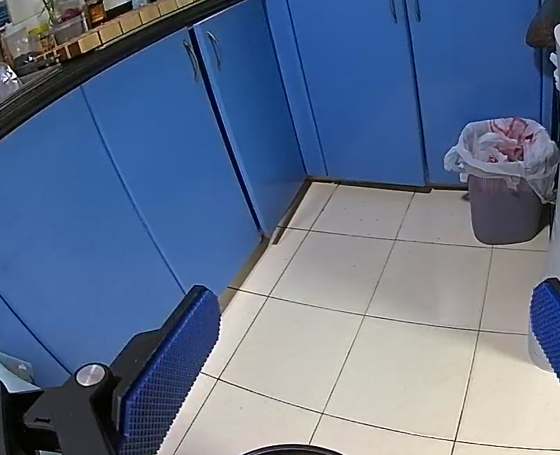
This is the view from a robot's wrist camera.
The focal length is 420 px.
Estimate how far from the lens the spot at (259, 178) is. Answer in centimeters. 132.2 cm
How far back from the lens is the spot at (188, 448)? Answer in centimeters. 91.4 cm
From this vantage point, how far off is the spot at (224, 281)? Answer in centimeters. 124.1 cm
